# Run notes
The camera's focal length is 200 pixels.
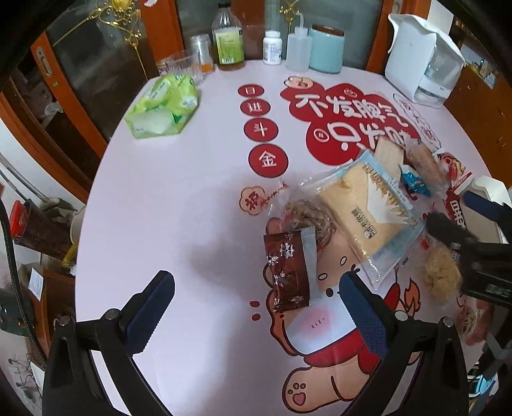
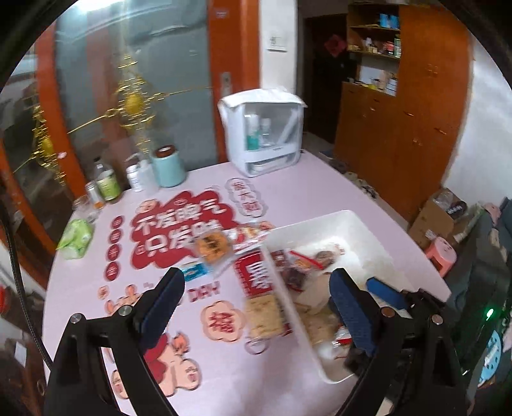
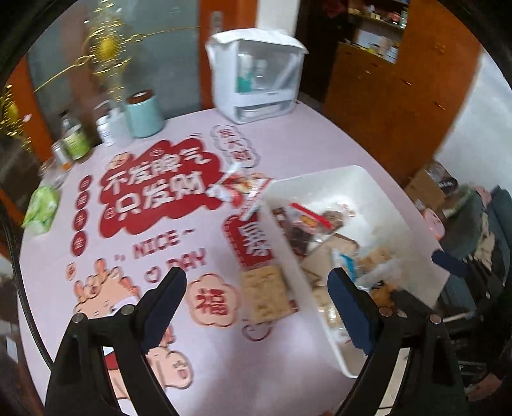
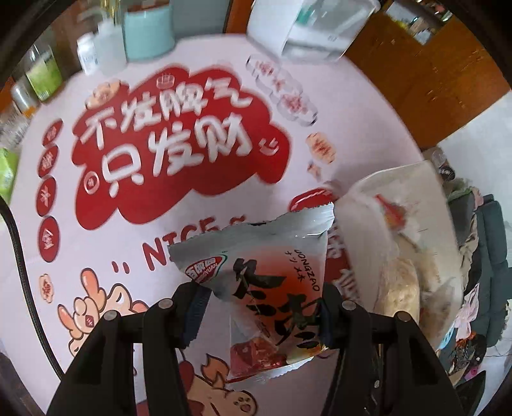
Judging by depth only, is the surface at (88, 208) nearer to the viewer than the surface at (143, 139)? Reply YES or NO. YES
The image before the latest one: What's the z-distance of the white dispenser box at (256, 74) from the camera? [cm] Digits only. 47.5
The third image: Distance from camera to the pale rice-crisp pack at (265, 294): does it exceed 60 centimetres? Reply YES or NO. NO
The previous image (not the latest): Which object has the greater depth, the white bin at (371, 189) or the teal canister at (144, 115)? teal canister
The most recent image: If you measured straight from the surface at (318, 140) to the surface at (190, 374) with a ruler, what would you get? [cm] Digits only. 38.8
